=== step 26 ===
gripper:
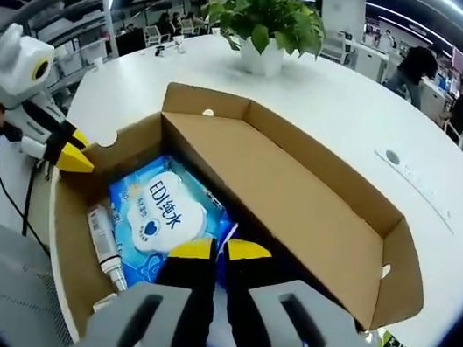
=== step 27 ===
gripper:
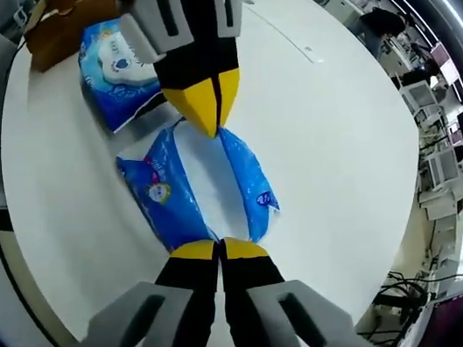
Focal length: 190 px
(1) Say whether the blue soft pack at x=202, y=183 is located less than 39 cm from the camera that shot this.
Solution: yes
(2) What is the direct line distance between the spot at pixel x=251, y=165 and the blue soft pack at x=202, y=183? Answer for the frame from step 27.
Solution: approximately 5.3 cm
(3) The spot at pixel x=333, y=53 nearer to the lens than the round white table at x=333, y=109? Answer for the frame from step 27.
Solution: no
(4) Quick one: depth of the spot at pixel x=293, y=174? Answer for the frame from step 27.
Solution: approximately 21.1 cm
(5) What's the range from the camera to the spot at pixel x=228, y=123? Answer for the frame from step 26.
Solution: approximately 26.1 cm
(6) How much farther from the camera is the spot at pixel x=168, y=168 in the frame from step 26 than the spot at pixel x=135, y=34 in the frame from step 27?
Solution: 14.8 cm
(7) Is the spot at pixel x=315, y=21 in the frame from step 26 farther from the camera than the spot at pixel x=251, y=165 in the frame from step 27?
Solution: yes
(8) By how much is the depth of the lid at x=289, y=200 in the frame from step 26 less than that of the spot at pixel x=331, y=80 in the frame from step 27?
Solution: 15.0 cm
